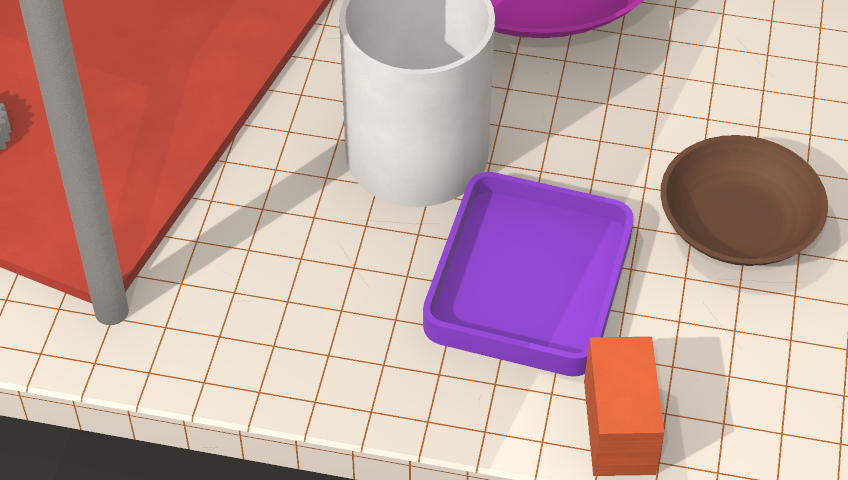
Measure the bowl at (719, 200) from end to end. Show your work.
Real span ≈ 8.4 cm
Endpoints: (661, 200), (827, 200)
Span in pixels = 827 - 661 = 166 px
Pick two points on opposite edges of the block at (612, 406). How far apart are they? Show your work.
Real span ≈ 3.4 cm
Endpoints: (587, 409), (660, 402)
Span in pixels = sqrt((660 - 587)^2 + (409 - 402)^2) = 73 px
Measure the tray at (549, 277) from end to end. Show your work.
Real span ≈ 8.7 cm
Endpoints: (443, 251), (614, 293)
Span in pixels = sqrt((614 - 443)^2 + (293 - 251)^2) = 176 px
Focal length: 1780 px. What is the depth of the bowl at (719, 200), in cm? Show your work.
Distance from the camera = focal length * real span / span in pixels = 1780 * 8.4 / 166 = 90.1 cm
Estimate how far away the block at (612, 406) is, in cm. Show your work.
Distance from the camera = focal length * real span / span in pixels = 1780 * 3.4 / 73 = 82.9 cm
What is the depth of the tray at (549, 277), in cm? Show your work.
Distance from the camera = focal length * real span / span in pixels = 1780 * 8.7 / 176 = 88.0 cm
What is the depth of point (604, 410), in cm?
80.5
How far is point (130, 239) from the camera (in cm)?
90.2
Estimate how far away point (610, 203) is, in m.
0.91
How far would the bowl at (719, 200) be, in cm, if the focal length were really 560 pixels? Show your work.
Distance from the camera = focal length * real span / span in pixels = 560 * 8.4 / 166 = 28.3 cm
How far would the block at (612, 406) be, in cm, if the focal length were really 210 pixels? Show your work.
Distance from the camera = focal length * real span / span in pixels = 210 * 3.4 / 73 = 9.8 cm
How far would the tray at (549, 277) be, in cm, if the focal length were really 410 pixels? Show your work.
Distance from the camera = focal length * real span / span in pixels = 410 * 8.7 / 176 = 20.3 cm
